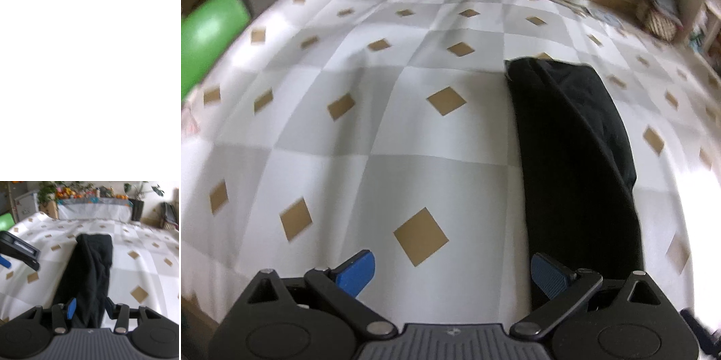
how far away is the point at (101,216) from the camera in this shot
Report lengths in centimetres. Number only.
=> 152.6
In three-dimensional space, how far apart are the black garment seen at (91,266) and the point at (35,303) (centimetres)? Number only.
=> 18.7
Is the separation between the black garment seen at (91,266) and the camera under 39 cm? (yes/no)
=> yes
Is the separation between the point at (48,251) and the camera under 20 cm? (yes/no)
=> no
Let me check the distance from the point at (101,216) to the point at (48,251). Report lengths in centimetres. Number only.
=> 141.6
Of the point at (26,342) and the point at (120,299), which lies nearer to the camera?
=> point at (26,342)
I want to know how far the point at (31,209) is from the point at (26,342). Report lengths in centimetres. Number only.
=> 205.4
Does the camera see the point at (31,209) at a greater distance than the point at (35,303)? (yes/no)
=> yes
